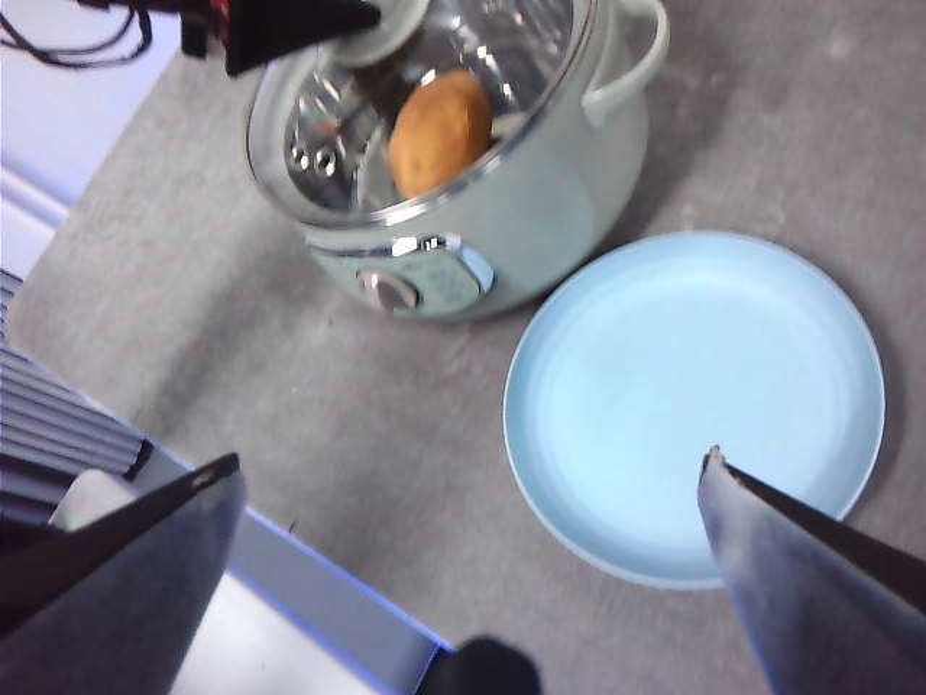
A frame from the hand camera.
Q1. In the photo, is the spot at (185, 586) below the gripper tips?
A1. Yes.

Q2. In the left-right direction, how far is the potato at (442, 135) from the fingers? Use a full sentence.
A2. In the left-right direction, the potato at (442, 135) is displaced from the claw by 2.0 centimeters to the left.

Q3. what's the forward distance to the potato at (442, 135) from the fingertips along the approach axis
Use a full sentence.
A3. For the fingertips to be even with the potato at (442, 135), the arm must advance 31.6 centimeters.

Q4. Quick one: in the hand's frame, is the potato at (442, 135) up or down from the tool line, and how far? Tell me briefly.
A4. You'd move 4.7 centimeters up.

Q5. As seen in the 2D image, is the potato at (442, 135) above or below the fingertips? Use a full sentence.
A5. In the 2D image, the potato at (442, 135) is above the fingertips.

